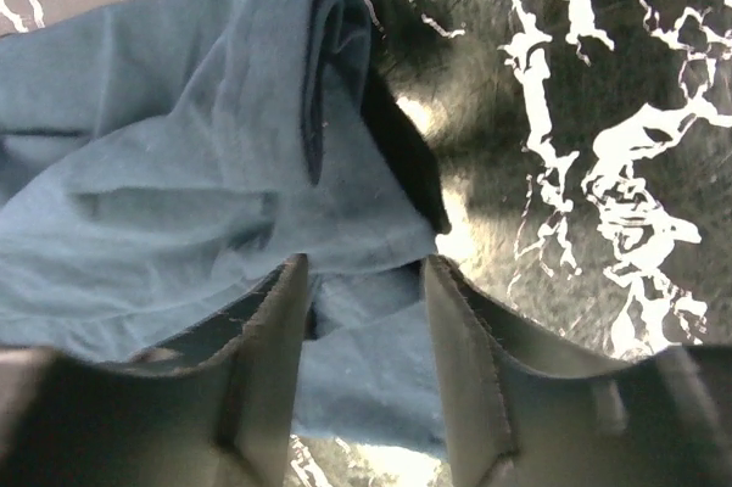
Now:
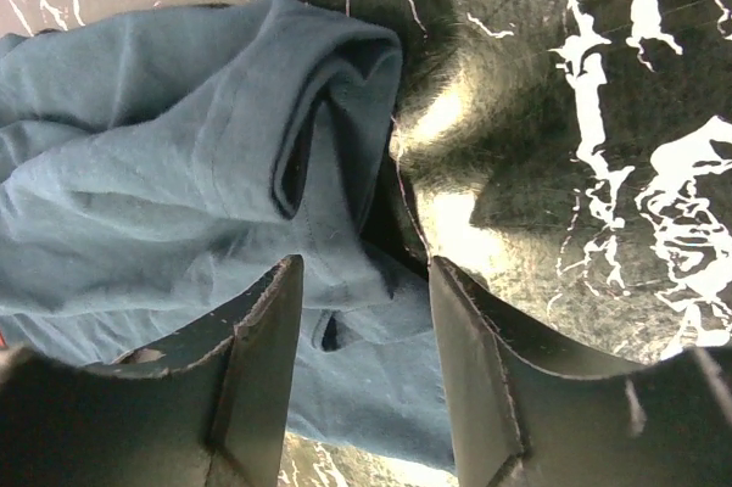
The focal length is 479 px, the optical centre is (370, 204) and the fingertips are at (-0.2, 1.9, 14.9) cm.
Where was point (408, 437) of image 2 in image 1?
[389, 424]
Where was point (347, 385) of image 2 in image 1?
[327, 376]
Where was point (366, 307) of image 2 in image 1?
[346, 290]
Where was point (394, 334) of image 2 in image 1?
[373, 315]
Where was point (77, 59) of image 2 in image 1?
[48, 56]
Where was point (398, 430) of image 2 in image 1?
[379, 418]
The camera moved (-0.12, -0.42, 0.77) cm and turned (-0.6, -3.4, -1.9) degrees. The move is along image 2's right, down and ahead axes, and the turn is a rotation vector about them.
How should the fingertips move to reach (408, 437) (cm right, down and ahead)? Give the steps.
Same point in image 1: (389, 424)
Lens distortion: small
With the camera's turn undone = (389, 424) rotated by (0.6, 3.4, 1.9) degrees = (410, 420)
Parallax in y = 420 - 437 = -17 px
Pixels from centre = 420 - 204 = 216 px
Depth = (focal length · move down - pixels from centre · move ahead) / parallax = (479 · (-0.42) - 216 · 0.77) / (-17) = (-201.18 - 166.32) / (-17) = -367.5 / (-17) = 21.6 cm
Right of the camera = (x - centre x) · depth / focal length = (408 - 370) · 21.6 / 479 = 1.7 cm
Down from the camera = (y - centre y) · depth / focal length = (437 - 204) · 21.6 / 479 = 10.5 cm
Offset = (right, down, depth) - fingertips = (1.7, 10.5, 21.6) - (-0.2, 1.9, 14.9) = (1.9, 8.6, 6.7) cm
If I closed now, would that point be between the fingertips? no
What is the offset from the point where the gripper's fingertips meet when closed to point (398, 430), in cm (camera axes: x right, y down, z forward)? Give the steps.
Same point in image 1: (379, 418)
Lens distortion: small
With the camera's turn undone = (379, 418) rotated by (0.6, 3.4, 1.9) degrees = (400, 413)
Parallax in y = 413 - 430 = -17 px
Pixels from centre = 413 - 204 = 209 px
Depth = (focal length · move down - pixels from centre · move ahead) / parallax = (479 · (-0.42) - 209 · 0.77) / (-17) = (-201.18 - 160.93) / (-17) = -362.11 / (-17) = 21.3 cm
Right of the camera = (x - centre x) · depth / focal length = (398 - 370) · 21.3 / 479 = 1.2 cm
Down from the camera = (y - centre y) · depth / focal length = (430 - 204) · 21.3 / 479 = 10.0 cm
Offset = (right, down, depth) - fingertips = (1.2, 10.0, 21.3) - (-0.2, 1.9, 14.9) = (1.4, 8.1, 6.4) cm
If I closed now, would that point be between the fingertips? no
